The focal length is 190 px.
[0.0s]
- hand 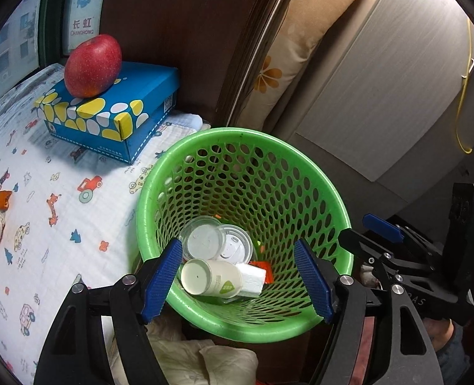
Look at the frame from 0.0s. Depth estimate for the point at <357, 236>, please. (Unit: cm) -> 13.6
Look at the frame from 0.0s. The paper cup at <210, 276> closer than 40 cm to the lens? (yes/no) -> Yes.
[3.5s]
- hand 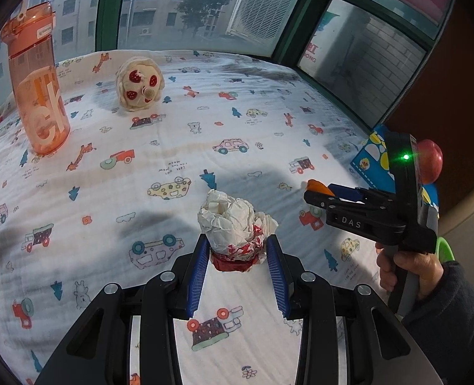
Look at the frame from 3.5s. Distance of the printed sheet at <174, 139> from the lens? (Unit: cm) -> 25.0
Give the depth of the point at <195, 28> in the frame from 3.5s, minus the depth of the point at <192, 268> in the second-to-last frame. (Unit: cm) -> 12.8
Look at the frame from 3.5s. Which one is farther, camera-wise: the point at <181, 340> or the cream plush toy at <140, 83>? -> cream plush toy at <140, 83>
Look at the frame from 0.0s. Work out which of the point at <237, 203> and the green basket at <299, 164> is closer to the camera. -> green basket at <299, 164>
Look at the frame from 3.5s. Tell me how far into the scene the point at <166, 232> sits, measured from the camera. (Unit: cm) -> 17.9
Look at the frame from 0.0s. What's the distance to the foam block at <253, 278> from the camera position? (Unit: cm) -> 30.9
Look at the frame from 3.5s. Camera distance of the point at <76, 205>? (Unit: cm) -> 15.8
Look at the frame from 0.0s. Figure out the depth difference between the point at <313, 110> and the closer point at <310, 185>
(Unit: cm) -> 19.5
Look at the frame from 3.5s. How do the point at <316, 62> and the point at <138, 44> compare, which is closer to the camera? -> point at <138, 44>
